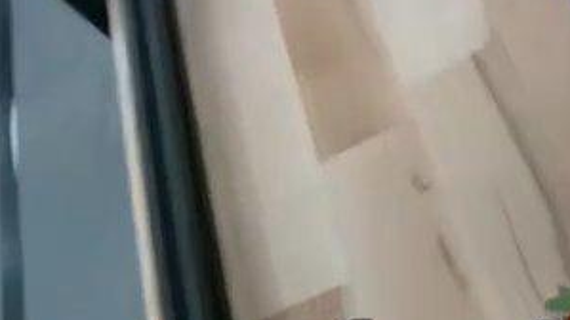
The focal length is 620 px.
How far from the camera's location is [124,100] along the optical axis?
0.33 meters

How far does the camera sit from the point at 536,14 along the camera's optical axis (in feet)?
0.79

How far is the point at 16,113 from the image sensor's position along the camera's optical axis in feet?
6.57

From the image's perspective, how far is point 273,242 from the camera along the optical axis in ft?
0.87

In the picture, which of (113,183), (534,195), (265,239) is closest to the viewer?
(534,195)

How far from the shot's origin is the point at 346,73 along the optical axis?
282 millimetres

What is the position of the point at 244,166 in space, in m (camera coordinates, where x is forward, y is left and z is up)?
(0.292, 0.017, -0.004)

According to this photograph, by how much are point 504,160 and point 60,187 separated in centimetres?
163.9

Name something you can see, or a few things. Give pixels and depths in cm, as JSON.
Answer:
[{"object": "black frame rail", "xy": [174, 216], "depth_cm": 28.3}]

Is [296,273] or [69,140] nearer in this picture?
[296,273]

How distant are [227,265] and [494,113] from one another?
130 millimetres

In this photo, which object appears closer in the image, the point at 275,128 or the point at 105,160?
the point at 275,128

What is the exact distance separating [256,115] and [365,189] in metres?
0.07

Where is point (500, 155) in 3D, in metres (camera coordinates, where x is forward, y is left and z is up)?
(0.223, -0.080, 0.002)

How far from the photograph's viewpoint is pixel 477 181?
224mm

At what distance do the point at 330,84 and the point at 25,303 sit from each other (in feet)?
5.03

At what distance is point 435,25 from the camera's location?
0.869 ft

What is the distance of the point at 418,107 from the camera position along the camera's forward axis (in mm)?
252
